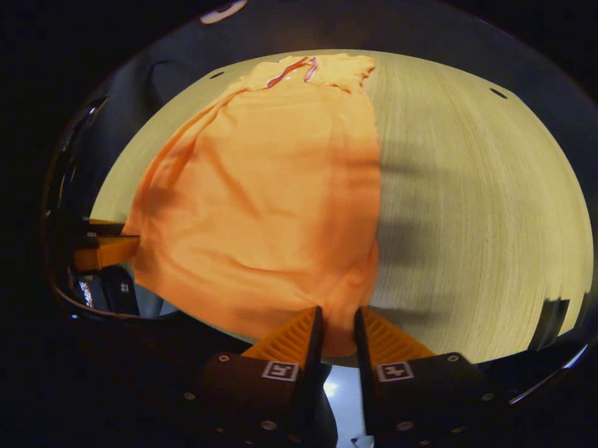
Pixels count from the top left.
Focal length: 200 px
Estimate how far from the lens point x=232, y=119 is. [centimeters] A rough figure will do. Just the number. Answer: 21
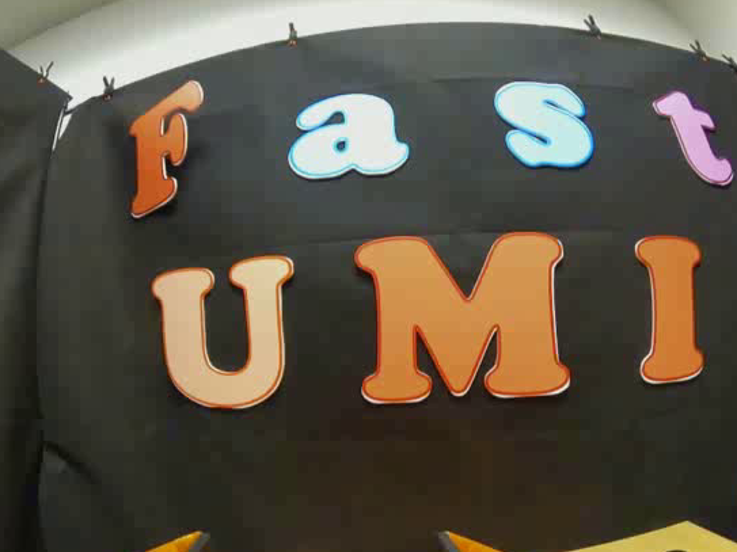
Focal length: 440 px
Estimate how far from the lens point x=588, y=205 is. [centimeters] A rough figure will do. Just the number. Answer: 80
